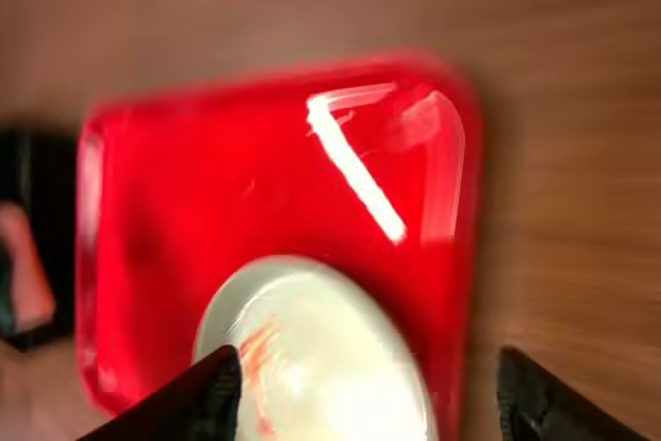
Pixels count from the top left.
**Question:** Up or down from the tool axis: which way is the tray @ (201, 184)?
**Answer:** Down

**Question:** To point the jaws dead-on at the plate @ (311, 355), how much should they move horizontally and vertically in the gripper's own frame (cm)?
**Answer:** 3.7 cm to the left, 11.1 cm down

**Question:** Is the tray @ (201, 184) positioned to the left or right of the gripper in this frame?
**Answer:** Left

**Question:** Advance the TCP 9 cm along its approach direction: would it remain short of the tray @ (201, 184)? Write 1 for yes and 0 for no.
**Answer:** 1

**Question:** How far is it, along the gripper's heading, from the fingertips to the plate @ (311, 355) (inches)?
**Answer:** 4.7 in

